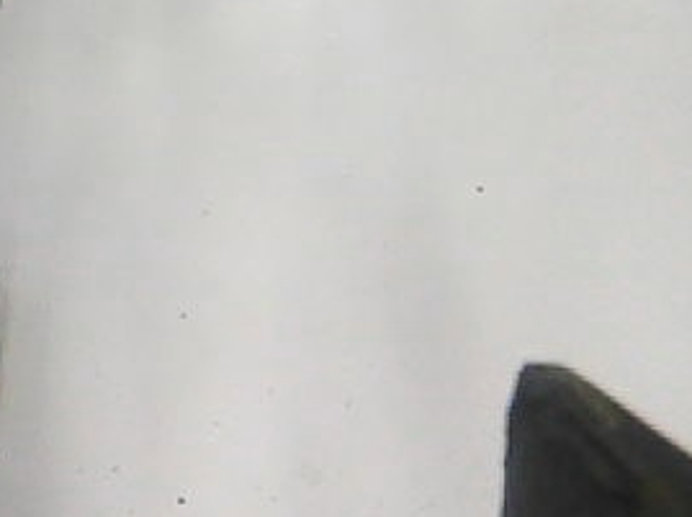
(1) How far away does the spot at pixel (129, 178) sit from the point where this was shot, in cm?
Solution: 34.5
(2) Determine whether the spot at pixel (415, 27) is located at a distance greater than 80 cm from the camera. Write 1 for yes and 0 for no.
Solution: 0
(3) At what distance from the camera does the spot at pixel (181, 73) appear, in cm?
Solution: 36.4
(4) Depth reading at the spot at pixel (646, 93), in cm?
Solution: 39.1
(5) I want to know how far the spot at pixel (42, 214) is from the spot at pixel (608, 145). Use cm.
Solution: 16.5
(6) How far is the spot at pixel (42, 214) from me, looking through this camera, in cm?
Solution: 33.5
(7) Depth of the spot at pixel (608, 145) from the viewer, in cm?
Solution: 38.0
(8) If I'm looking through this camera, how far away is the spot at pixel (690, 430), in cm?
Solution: 34.5
